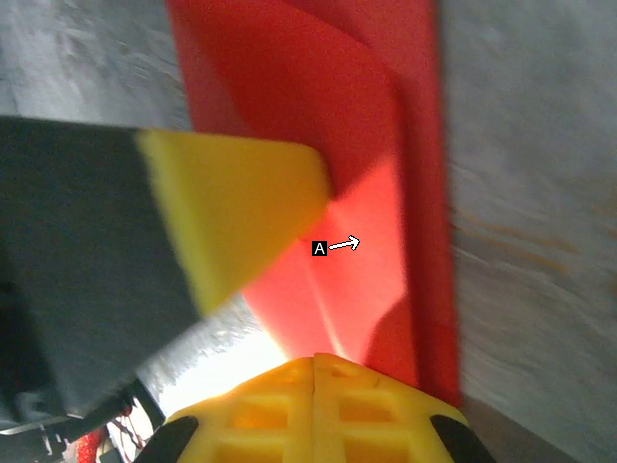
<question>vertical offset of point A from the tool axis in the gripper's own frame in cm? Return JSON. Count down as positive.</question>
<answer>{"down_cm": -3.3}</answer>
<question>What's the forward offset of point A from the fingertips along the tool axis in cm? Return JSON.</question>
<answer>{"answer_cm": 0.7}</answer>
